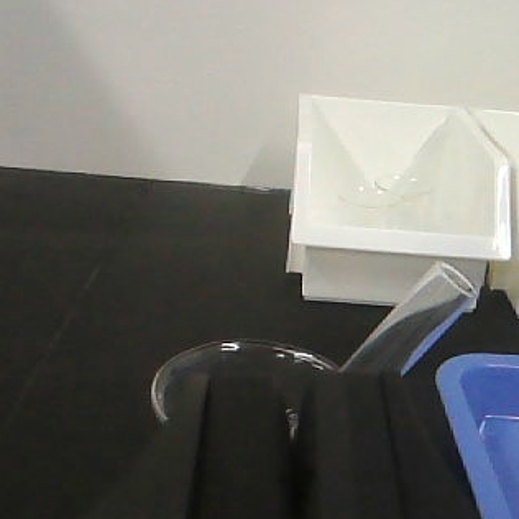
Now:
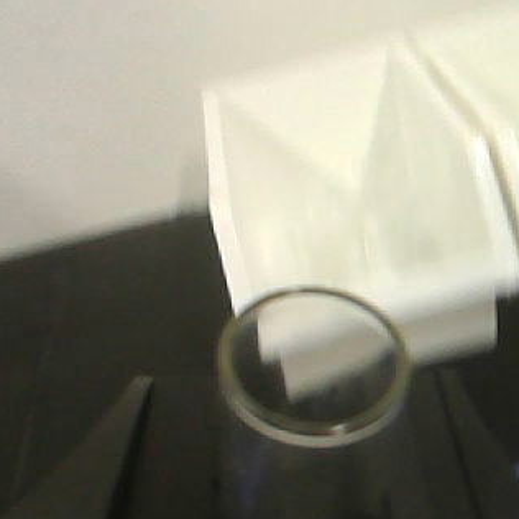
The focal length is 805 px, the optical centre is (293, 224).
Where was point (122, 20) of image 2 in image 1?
[258, 20]
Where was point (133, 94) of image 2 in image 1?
[244, 79]
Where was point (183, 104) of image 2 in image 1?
[278, 100]
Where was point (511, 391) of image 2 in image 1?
[475, 342]
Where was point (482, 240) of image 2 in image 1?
[487, 227]
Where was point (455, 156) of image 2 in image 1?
[485, 168]
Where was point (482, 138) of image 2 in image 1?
[508, 158]
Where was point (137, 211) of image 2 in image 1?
[209, 173]
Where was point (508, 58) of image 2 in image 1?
out of view
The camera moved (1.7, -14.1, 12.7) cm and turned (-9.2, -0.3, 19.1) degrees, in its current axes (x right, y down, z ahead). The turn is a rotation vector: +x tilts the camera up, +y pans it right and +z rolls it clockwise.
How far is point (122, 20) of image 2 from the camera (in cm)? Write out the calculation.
Same point in image 1: (258, 20)
Lens distortion: small
Corrected for the turn = (258, 20) rotated by (9.2, 0.3, -19.1) degrees = (170, -98)
Disparity in y = -98 - 20 = -118 px
Pixels from centre = -98 - 224 = -322 px
Depth = (focal length × move down - pixels from centre × move ahead) / disparity = (805 × (-14.1) - (-322) × 12.7) / (-118) = (-11350.5 - (-4089.4)) / (-118) = -7261.1 / (-118) = 61.5 cm
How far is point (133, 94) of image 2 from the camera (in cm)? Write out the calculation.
Same point in image 1: (244, 79)
Lens distortion: small
Corrected for the turn = (244, 79) rotated by (9.2, 0.3, -19.1) degrees = (178, -32)
Disparity in y = -32 - 94 = -126 px
Pixels from centre = -32 - 224 = -256 px
Depth = (focal length × move down - pixels from centre × move ahead) / disparity = (805 × (-14.1) - (-256) × 12.7) / (-126) = (-11350.5 - (-3251.2)) / (-126) = -8099.3 / (-126) = 64.3 cm
